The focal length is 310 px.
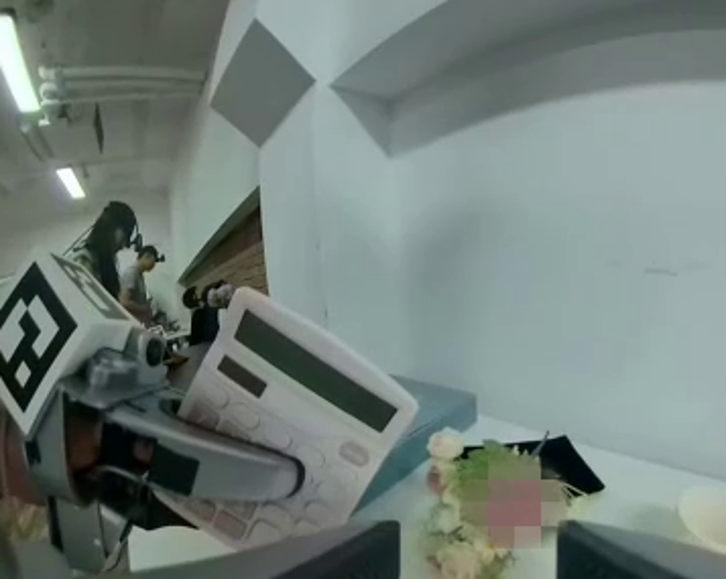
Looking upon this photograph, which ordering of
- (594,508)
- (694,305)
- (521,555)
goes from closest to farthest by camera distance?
1. (521,555)
2. (594,508)
3. (694,305)

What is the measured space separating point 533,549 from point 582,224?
46.7 centimetres

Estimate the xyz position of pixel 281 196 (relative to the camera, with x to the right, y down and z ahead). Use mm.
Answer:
(-218, -247, 863)

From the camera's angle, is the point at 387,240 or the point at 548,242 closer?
the point at 548,242

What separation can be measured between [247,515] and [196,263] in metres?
3.421

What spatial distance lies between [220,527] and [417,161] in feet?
2.389

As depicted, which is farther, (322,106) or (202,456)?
(322,106)

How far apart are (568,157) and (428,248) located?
0.345 meters

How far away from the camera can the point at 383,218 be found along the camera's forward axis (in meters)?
0.775

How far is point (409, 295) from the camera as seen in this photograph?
0.746 metres

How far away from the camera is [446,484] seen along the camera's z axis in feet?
0.798

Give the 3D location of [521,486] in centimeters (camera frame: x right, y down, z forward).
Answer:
(12.4, 16.2, 19.4)

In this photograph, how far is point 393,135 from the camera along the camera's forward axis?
0.775 m

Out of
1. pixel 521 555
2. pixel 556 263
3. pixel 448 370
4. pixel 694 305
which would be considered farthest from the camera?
pixel 448 370

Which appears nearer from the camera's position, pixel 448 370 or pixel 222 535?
pixel 222 535

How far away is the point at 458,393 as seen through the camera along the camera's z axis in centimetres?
52.7

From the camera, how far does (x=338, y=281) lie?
70.8 cm

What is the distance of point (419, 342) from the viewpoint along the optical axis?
72.7cm

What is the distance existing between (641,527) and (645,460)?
0.185 meters

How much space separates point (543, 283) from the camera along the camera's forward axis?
46.2 cm

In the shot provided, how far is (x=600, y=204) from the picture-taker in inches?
15.00

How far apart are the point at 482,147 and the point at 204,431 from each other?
61.5cm

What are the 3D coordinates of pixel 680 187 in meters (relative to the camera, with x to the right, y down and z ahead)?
(0.409, -0.177, 0.282)
